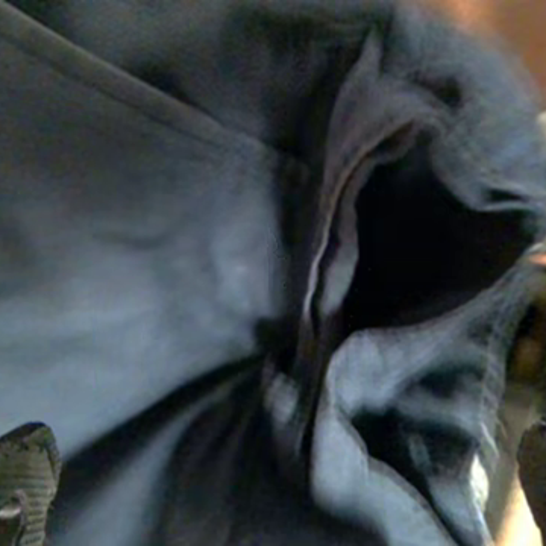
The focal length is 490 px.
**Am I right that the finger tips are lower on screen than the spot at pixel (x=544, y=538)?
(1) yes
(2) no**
2

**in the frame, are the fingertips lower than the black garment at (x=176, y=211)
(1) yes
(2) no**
1

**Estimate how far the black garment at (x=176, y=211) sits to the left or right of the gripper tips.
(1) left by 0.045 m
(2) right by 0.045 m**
1

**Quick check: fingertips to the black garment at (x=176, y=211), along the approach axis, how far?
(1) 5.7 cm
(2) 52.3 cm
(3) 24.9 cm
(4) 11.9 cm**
4

